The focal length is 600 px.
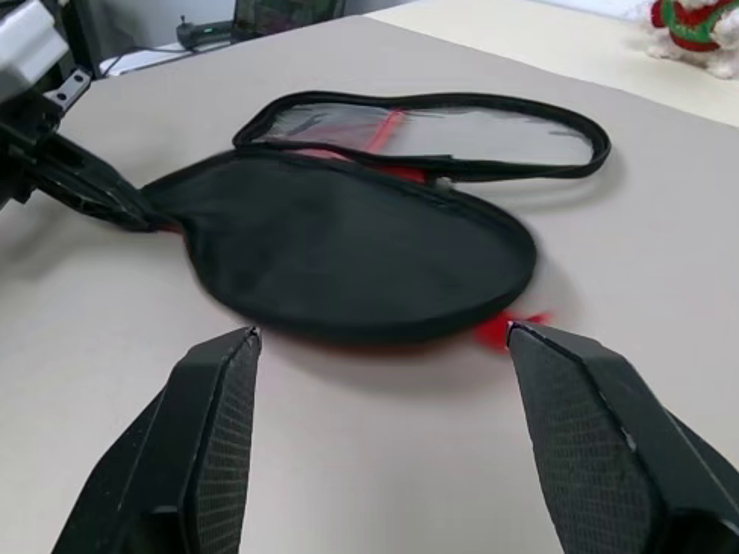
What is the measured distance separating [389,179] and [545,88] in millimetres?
211

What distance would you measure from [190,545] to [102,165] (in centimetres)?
30.3

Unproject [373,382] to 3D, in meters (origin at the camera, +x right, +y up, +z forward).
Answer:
(0.001, -0.044, 0.248)

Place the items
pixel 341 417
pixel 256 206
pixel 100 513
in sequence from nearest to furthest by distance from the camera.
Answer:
pixel 100 513 → pixel 341 417 → pixel 256 206

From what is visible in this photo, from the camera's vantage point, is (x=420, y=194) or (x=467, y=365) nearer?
(x=467, y=365)

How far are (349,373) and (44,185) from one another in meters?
0.203

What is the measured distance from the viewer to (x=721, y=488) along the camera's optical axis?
65mm

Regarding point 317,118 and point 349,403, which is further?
point 317,118

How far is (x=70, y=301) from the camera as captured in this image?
11.11 inches

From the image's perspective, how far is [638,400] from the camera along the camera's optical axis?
0.244ft

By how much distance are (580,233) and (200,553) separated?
0.306 m

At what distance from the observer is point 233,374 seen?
8.2cm

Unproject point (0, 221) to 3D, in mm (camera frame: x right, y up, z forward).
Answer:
(-216, 33, 332)

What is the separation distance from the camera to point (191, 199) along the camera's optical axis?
353 millimetres

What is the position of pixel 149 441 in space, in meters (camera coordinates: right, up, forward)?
(-0.025, -0.019, 0.066)

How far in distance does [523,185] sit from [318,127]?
15.8cm

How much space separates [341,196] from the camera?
35.3 cm

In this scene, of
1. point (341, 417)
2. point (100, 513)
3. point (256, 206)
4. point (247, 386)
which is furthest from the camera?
point (256, 206)

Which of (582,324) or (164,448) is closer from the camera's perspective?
(164,448)

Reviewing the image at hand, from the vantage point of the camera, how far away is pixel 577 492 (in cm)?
7.9

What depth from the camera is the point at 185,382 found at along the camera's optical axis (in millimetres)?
75

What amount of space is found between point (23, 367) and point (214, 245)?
111 millimetres

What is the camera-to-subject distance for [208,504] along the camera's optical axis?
0.065 m
